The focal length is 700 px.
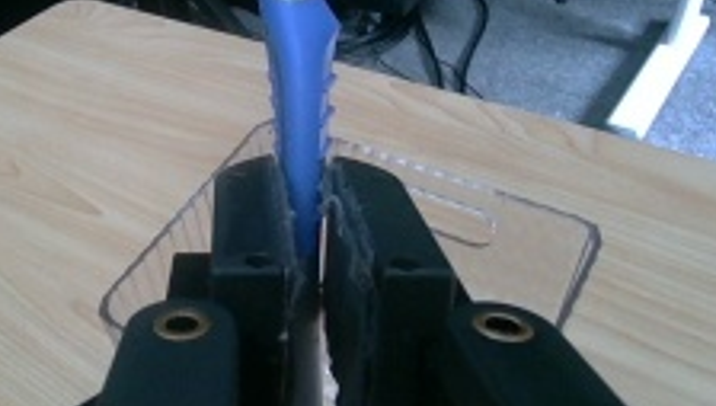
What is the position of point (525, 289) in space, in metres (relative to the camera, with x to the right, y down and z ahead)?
(0.048, 0.025, 0.219)

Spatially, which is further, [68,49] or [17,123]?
[68,49]

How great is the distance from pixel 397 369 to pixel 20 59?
50.9 centimetres

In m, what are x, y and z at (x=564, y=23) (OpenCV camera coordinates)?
(0.461, -0.413, 1.696)

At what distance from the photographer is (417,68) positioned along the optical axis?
1572 millimetres

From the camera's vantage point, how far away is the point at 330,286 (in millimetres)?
94

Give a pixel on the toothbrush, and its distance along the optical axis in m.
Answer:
[295,75], 0.096 m

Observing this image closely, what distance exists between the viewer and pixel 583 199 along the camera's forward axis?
372 mm

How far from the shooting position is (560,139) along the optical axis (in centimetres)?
40.8

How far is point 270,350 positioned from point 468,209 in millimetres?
140

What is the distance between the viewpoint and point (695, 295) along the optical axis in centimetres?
32.6

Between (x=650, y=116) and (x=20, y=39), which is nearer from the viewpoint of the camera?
(x=20, y=39)

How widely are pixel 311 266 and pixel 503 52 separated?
1586 mm

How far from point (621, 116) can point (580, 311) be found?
1135 millimetres

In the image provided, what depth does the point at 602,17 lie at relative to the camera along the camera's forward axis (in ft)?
5.62

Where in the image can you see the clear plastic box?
[513,228]

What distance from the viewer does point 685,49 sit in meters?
1.53

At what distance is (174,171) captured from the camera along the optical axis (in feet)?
1.29

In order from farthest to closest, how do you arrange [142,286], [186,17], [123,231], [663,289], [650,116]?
[186,17] → [650,116] → [123,231] → [663,289] → [142,286]
